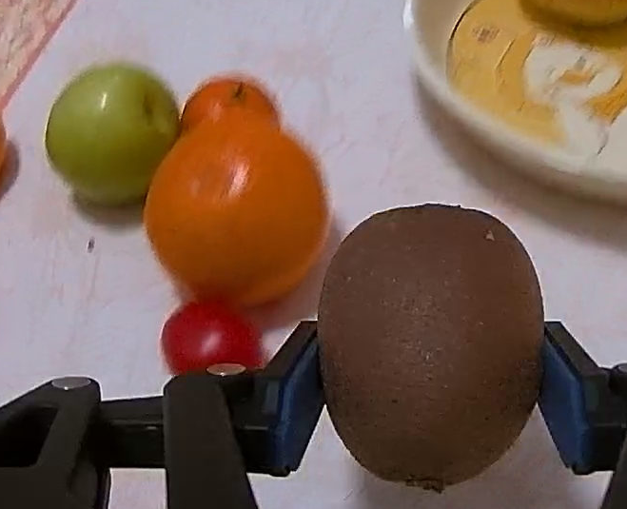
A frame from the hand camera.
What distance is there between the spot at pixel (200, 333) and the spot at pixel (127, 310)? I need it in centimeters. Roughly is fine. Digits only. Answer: 5
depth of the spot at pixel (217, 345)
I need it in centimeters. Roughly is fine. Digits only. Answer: 21
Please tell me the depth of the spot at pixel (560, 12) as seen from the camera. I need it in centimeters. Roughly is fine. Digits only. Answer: 29
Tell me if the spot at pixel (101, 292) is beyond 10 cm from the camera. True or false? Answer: True
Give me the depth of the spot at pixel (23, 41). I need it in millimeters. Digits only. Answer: 374
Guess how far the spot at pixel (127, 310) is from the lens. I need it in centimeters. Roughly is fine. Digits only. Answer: 25
